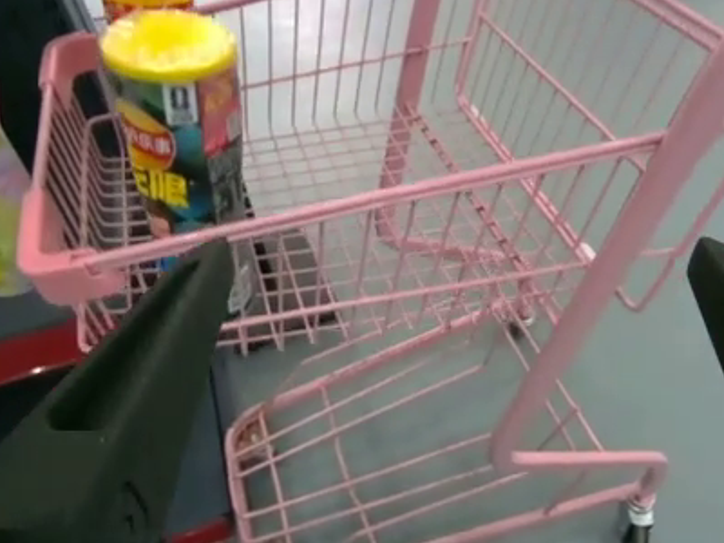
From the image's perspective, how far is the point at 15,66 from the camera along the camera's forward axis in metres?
0.70

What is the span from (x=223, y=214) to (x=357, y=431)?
69.5 centimetres

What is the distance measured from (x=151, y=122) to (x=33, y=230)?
9.5 cm

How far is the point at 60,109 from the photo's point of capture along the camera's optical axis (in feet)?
1.60

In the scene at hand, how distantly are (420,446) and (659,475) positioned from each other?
37.8 cm

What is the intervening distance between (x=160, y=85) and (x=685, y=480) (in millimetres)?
1029

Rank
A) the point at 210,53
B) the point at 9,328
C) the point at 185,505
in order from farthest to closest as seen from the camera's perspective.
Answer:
the point at 185,505
the point at 9,328
the point at 210,53

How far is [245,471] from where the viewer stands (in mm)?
913

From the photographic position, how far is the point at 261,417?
38.11 inches

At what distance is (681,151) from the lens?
1.173ft

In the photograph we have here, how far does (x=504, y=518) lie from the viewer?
0.92m

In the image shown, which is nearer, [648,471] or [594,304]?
[594,304]

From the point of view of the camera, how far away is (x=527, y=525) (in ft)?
2.83

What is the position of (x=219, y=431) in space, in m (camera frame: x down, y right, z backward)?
(0.246, -0.216, -0.931)

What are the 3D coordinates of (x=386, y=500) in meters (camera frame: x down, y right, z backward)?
(0.356, 0.038, -0.918)

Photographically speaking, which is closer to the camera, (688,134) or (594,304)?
(688,134)

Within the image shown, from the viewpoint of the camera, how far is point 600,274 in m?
0.43

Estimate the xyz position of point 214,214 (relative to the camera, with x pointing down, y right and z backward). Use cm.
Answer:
(-3.5, -9.1, -38.0)

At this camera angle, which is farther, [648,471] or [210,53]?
[648,471]

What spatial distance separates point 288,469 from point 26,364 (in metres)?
0.47

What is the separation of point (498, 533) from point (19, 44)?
0.89m

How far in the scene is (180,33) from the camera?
0.32 m

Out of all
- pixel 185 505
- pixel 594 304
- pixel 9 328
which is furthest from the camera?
pixel 185 505
